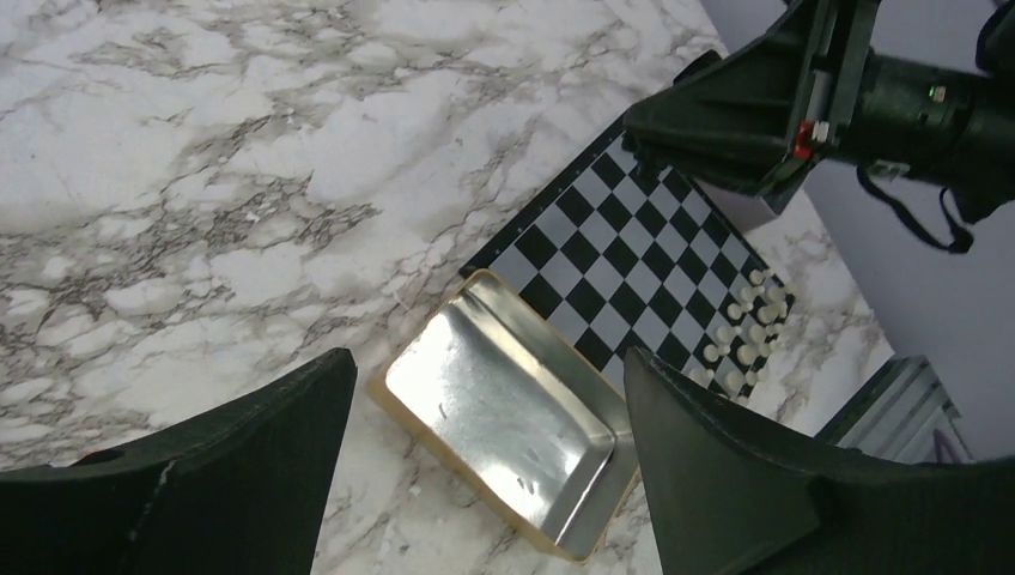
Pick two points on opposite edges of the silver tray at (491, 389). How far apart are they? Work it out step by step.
Physical size ≈ 19.6 cm
Opposite edges: (423, 327), (618, 507)
Size in pixels = √((618 - 423)² + (507 - 327)²) = 265 px
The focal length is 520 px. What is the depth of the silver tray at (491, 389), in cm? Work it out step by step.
Distance from the camera = focal length · physical size / size in pixels = 520 · 19.6 / 265 = 38.5 cm
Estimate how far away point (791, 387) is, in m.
0.561
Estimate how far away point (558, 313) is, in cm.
43.4
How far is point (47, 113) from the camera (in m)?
0.327
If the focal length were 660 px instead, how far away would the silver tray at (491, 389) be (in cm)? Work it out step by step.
Distance from the camera = focal length · physical size / size in pixels = 660 · 19.6 / 265 = 48.8 cm
